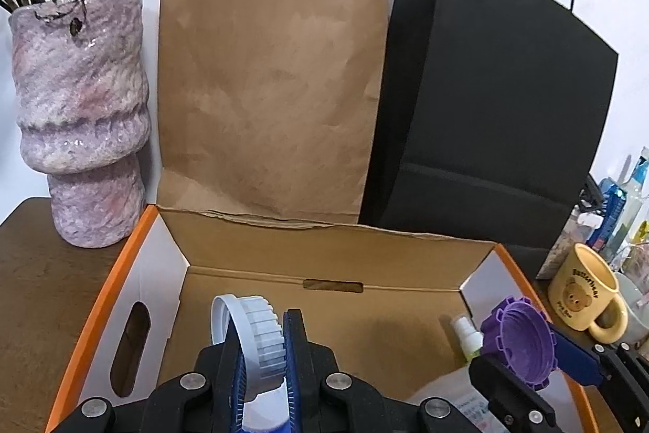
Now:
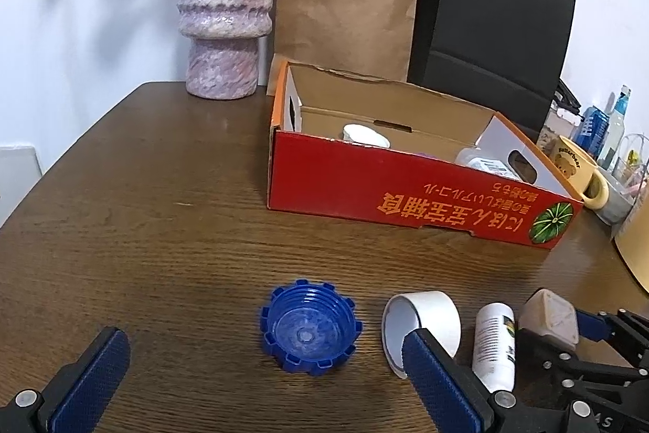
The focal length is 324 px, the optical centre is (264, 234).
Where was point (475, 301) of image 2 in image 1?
out of view
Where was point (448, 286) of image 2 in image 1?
out of view
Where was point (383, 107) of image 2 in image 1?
[318, 261]
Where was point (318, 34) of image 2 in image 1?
[218, 140]
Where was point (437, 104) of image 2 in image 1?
[406, 248]
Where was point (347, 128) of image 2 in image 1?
hidden
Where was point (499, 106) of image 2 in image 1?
[502, 231]
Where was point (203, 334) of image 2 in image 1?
out of view
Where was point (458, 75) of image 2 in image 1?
[445, 197]
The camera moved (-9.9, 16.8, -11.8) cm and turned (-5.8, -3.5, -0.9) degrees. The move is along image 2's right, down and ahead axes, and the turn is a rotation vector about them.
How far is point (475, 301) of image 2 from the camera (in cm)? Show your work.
In image 1: out of view, so can't triangulate
Depth by eye ≈ 20.0 cm
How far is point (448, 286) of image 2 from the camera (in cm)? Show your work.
In image 1: out of view, so can't triangulate
Depth by eye ≈ 20.9 cm
